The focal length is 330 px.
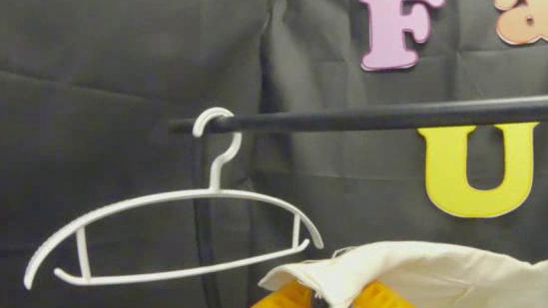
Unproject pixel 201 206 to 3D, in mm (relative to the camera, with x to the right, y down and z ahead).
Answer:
(-85, 70, 359)

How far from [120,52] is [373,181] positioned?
29.22 inches

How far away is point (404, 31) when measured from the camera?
2.723ft

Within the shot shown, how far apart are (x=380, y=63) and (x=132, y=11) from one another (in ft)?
2.368

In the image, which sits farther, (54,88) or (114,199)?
(114,199)

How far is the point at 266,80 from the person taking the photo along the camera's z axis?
3.414ft

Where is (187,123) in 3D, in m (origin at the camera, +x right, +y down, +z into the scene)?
(-0.092, -0.034, 0.325)

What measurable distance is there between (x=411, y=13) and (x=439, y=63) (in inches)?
8.33

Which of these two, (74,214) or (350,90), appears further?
(350,90)

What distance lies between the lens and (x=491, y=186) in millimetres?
642

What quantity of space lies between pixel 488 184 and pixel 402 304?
71.3cm

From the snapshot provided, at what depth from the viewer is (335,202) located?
2.759 feet

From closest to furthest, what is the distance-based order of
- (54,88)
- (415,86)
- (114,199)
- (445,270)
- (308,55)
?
(445,270) → (54,88) → (114,199) → (415,86) → (308,55)

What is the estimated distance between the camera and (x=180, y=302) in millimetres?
760

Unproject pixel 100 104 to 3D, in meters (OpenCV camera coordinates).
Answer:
(-0.401, -0.111, 0.647)

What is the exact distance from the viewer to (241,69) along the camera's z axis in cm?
98.2

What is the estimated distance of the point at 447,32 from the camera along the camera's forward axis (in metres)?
0.755

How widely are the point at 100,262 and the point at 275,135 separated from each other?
64.7 cm

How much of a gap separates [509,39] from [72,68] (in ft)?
3.634

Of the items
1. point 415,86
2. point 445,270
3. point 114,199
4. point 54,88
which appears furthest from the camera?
point 415,86

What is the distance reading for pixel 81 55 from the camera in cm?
60.5

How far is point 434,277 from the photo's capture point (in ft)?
0.496
